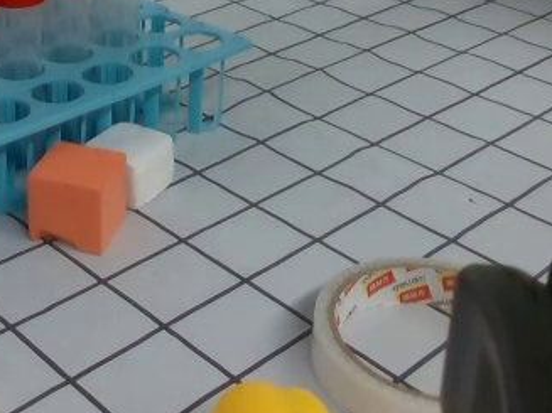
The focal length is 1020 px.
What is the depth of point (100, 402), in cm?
39.1
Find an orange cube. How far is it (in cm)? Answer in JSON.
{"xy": [76, 189], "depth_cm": 46.8}
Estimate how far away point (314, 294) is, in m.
0.45
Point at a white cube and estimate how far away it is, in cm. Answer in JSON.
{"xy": [147, 147], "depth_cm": 51.1}
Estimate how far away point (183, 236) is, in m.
0.49
